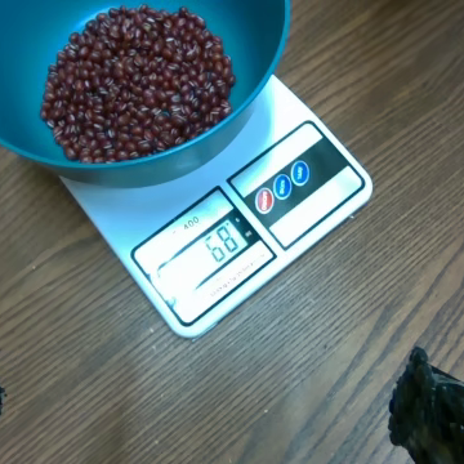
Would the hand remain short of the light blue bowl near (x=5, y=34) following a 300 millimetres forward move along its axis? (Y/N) N
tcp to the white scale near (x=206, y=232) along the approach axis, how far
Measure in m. The white scale near (x=206, y=232) is 0.154 metres ahead.
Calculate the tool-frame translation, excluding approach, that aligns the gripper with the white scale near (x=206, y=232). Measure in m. To line the gripper up with the white scale near (x=206, y=232) in its own frame, it should move 0.002 metres to the right and 0.037 metres down.
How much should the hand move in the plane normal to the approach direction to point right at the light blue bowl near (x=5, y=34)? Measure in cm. The in-plane displacement from the gripper axis to the light blue bowl near (x=5, y=34) amounts to 11.2 centimetres to the left and 7.0 centimetres up.
